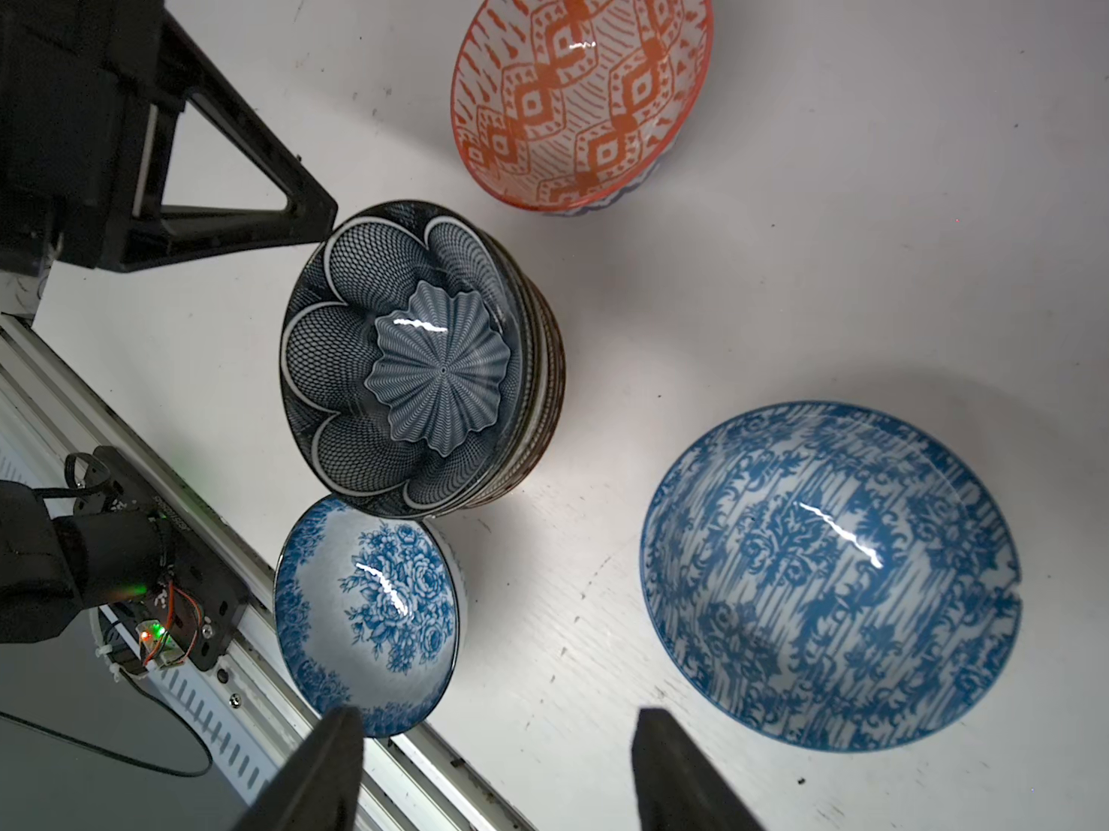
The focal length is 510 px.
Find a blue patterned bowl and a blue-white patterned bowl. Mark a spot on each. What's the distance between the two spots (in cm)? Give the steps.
Blue patterned bowl: pixel (420, 367), depth ≈ 24.0 cm
Blue-white patterned bowl: pixel (830, 561), depth ≈ 22.0 cm
Gap in the image plane ≈ 19.9 cm
Depth gap = 24.0 - 22.0 = 2.0 cm
Distance = sqrt(gap in the image plane^2 + depth gap^2) = sqrt(19.9^2 + 2.0^2) = 20.0 cm
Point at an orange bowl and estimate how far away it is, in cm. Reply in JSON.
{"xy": [575, 76], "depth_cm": 26.5}
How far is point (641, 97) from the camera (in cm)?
25.2
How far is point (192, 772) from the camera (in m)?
0.384
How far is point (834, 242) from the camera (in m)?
0.230
